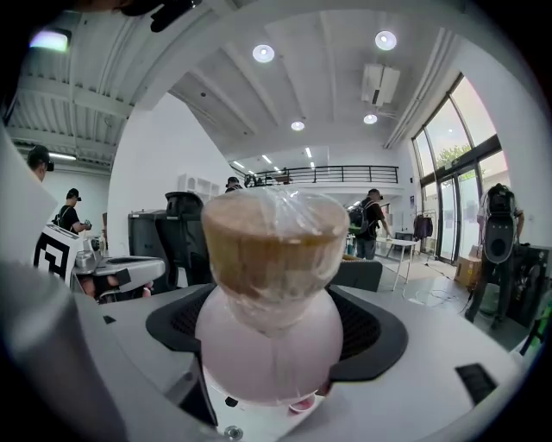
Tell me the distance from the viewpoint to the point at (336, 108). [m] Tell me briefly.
Looks like 3.50 metres.
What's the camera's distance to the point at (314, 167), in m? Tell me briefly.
Roughly 5.23 metres from the viewpoint.
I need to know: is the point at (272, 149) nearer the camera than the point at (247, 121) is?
No
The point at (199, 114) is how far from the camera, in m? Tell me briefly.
Somewhere near 3.67 metres.
